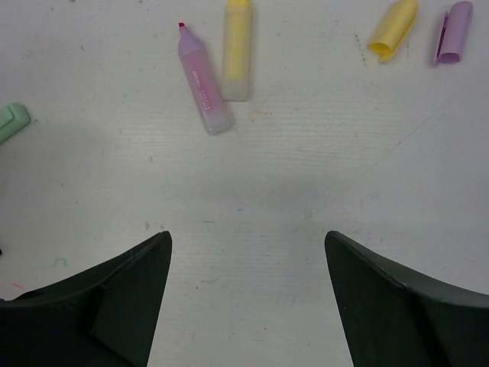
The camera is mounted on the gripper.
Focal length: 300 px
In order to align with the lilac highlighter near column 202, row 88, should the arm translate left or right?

It's left for the lilac highlighter near column 202, row 88.

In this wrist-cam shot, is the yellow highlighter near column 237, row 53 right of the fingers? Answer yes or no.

No.

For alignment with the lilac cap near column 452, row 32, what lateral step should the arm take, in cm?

It's 15.4 cm to the right.

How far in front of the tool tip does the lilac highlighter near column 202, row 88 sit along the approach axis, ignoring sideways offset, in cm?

Around 15.2 cm forward.

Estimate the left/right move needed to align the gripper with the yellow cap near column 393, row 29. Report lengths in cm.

Just about 11.1 cm to the right.

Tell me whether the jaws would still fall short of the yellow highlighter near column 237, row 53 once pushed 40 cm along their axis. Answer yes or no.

No.

